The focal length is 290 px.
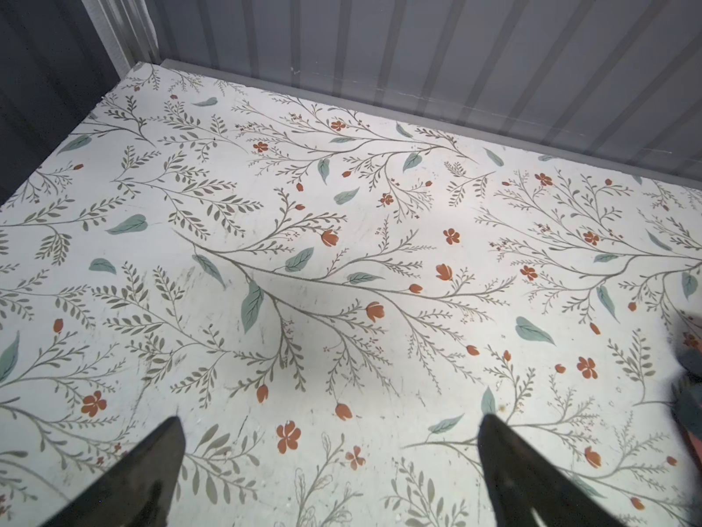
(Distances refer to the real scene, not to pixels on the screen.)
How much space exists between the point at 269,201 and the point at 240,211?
0.03m

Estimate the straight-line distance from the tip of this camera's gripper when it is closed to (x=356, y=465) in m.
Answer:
0.12

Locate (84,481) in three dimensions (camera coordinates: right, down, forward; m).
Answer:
(-0.157, 0.120, 0.162)

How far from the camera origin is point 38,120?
0.919 feet

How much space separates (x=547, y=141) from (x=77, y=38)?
0.57 meters

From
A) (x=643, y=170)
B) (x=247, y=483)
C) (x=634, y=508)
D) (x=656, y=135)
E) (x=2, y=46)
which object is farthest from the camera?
(x=643, y=170)

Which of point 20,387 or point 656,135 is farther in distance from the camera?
point 656,135

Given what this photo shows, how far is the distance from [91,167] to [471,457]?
15.41 inches

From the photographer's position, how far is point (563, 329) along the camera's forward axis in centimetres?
26.1

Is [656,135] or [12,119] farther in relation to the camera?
[656,135]

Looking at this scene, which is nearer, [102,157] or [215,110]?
[102,157]

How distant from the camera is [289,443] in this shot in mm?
189

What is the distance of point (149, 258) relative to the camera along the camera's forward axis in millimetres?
231

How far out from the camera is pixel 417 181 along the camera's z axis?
1.040 feet

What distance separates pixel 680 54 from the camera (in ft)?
1.03

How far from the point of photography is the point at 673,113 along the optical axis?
0.36 metres

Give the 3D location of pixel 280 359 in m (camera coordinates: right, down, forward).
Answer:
(-0.052, 0.065, 0.212)

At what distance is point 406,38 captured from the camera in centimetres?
33.6

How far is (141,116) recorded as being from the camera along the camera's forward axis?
30.2 cm

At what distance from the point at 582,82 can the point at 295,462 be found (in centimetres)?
45.0

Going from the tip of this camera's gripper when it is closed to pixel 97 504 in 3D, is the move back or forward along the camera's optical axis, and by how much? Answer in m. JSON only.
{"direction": "back", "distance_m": 0.035}

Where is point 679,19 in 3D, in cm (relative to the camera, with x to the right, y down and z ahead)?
(30.0, -21.0, 29.4)

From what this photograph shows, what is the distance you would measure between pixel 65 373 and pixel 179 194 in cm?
15.5

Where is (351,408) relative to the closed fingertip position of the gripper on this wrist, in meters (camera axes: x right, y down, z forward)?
(0.007, 0.043, 0.111)

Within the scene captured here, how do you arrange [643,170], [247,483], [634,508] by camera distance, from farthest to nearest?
[643,170], [634,508], [247,483]

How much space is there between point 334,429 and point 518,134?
40.6cm

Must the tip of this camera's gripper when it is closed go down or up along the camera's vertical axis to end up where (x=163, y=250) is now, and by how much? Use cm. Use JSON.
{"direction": "up", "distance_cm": 6.1}
